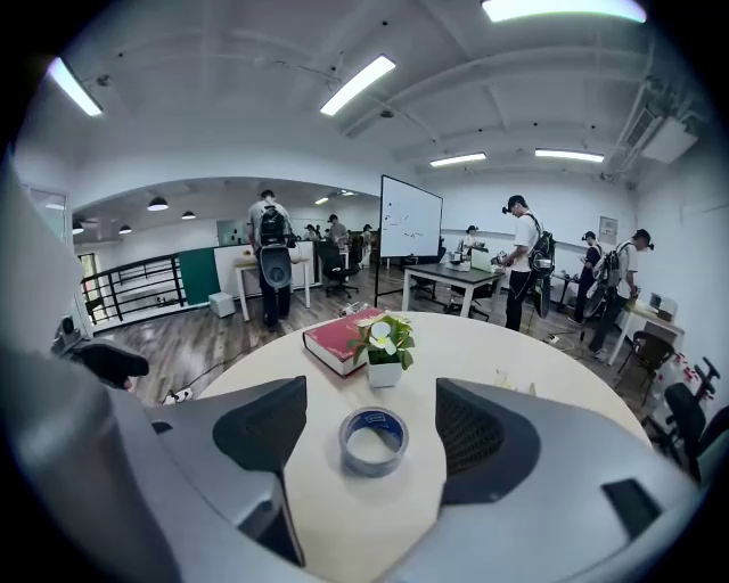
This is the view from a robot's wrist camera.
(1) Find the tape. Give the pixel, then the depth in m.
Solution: (374, 441), 0.22 m
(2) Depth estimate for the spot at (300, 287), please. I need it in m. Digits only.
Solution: 3.46
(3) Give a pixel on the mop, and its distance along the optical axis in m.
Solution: not in view
